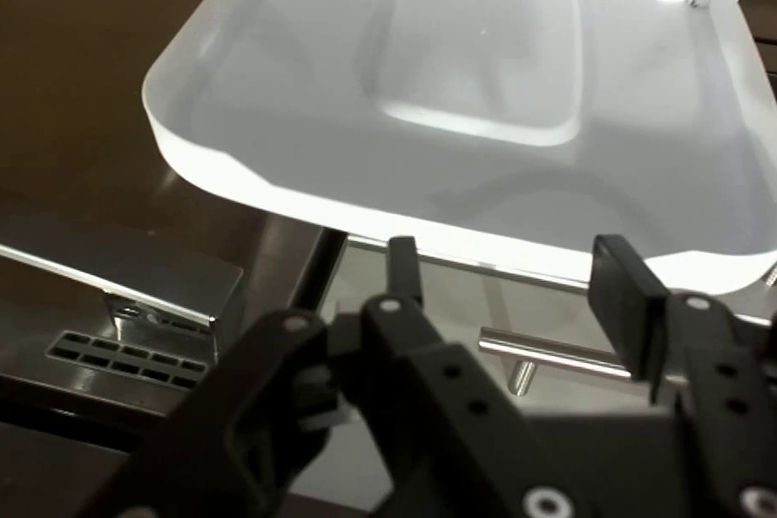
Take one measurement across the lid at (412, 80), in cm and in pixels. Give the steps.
Physical size ≈ 27.0 cm
Endpoints: (158, 60), (776, 109)
Apparent size = √((776 - 158)² + (109 - 60)²) = 620 px
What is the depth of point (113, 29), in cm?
58.6
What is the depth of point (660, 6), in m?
0.376
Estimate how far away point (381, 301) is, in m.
0.127
